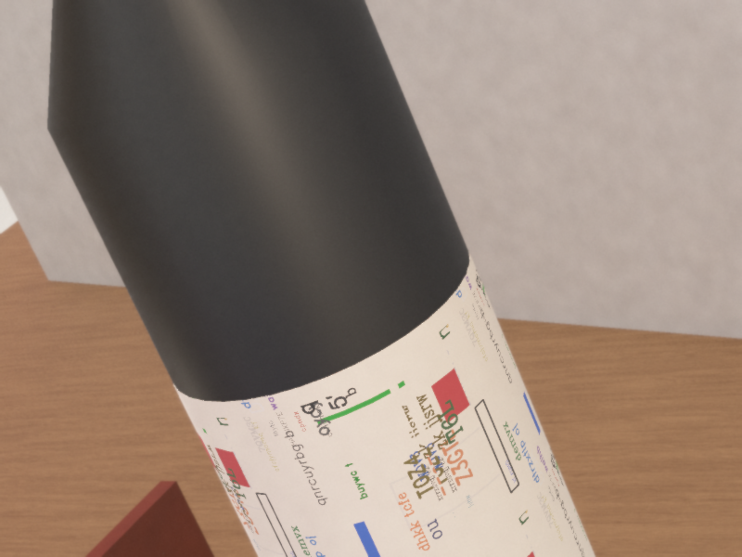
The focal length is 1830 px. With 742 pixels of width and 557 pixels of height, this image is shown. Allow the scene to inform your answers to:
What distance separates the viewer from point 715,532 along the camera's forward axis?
314.4 centimetres

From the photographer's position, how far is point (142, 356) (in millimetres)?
4963

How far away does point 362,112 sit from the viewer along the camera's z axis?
0.452 metres

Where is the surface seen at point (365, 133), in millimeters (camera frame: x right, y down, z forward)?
(-1, -36, 452)

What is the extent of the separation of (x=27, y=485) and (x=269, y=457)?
4125mm

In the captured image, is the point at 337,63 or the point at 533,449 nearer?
the point at 337,63

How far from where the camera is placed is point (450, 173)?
13.497 ft

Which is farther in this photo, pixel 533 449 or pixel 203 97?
pixel 533 449

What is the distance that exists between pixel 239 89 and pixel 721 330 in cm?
341.1

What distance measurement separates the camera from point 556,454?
360.1cm

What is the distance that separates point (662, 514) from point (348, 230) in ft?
9.475

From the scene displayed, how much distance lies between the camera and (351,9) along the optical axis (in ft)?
1.490

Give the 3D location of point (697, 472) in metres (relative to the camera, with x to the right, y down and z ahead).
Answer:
(0.593, 0.354, 3.337)

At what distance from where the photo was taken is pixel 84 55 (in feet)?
1.458

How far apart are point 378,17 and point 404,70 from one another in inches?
5.11

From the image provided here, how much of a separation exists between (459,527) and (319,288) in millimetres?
78

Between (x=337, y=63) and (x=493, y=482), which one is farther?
(x=493, y=482)

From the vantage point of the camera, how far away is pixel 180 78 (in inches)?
17.05

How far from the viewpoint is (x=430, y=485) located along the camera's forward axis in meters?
0.474

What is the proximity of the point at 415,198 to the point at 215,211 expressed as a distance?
2.14 inches

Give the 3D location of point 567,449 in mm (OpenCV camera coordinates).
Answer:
(385, 336, 3600)
